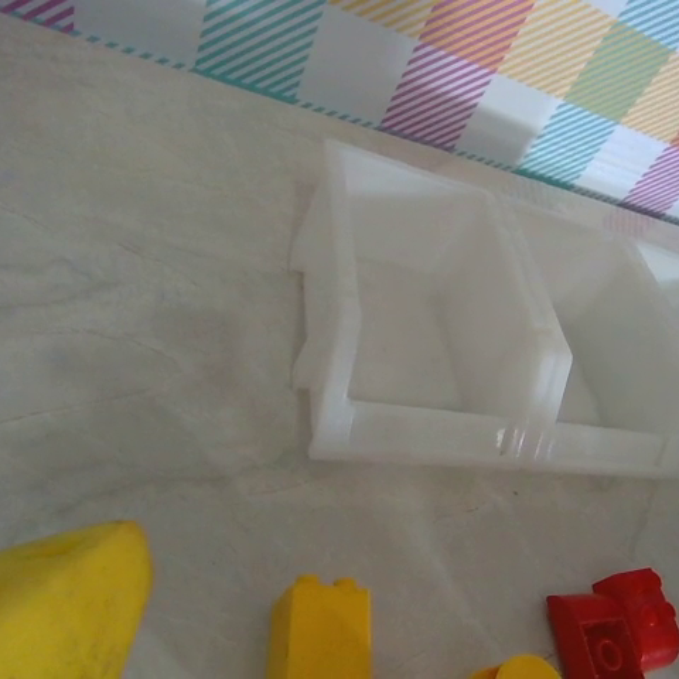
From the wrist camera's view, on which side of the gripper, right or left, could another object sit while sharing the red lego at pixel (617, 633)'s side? right
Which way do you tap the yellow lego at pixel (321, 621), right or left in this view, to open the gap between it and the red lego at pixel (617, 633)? left
